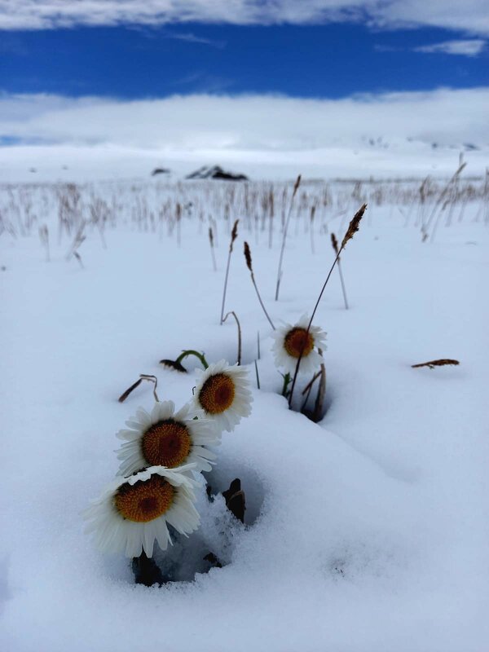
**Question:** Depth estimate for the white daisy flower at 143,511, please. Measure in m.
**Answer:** 0.232 meters

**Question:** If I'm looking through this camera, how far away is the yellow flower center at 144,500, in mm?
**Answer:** 231 millimeters

